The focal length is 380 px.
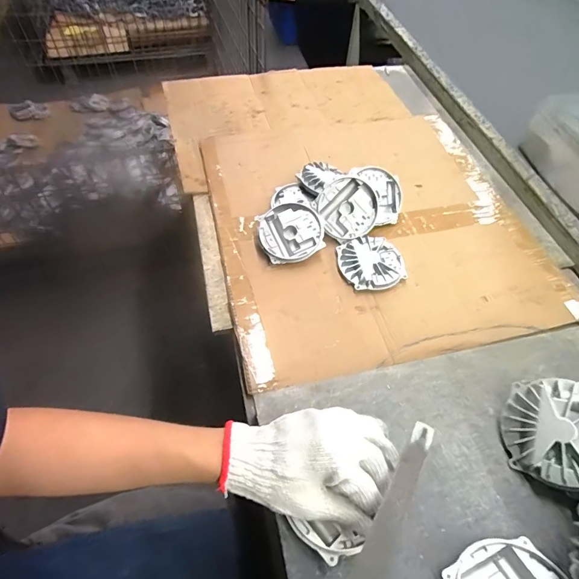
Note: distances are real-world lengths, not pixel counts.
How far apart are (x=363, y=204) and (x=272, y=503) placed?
1.653 feet

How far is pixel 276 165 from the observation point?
78.7cm

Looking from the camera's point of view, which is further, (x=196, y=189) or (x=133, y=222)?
(x=133, y=222)

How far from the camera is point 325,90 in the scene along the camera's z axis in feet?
3.295

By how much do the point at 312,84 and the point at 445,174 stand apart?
0.447 metres

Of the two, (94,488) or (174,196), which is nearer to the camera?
(94,488)

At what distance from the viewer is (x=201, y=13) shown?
7.603 ft

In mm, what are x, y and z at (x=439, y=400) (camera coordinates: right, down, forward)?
(180, 134, 460)

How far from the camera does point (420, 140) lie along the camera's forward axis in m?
0.891

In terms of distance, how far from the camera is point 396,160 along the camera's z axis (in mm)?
844

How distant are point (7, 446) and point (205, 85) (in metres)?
0.917

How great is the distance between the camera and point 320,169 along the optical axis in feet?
2.501

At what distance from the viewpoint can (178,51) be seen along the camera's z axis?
7.805ft

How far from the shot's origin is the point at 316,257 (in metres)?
0.661

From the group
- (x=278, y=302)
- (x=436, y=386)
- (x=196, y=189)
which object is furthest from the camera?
(x=196, y=189)

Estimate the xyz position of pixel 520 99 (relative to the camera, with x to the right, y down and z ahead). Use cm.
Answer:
(123.5, -101.5, 204.8)

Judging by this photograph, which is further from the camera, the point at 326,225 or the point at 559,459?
the point at 326,225

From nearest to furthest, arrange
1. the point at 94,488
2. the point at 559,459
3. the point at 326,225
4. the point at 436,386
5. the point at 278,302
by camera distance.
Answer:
the point at 94,488
the point at 559,459
the point at 436,386
the point at 278,302
the point at 326,225

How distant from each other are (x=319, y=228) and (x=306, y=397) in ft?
1.024

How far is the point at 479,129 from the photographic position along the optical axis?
91.7cm

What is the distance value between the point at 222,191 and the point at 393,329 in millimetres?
425

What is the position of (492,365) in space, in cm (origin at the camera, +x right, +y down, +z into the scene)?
(26.1, 9.7, 49.3)
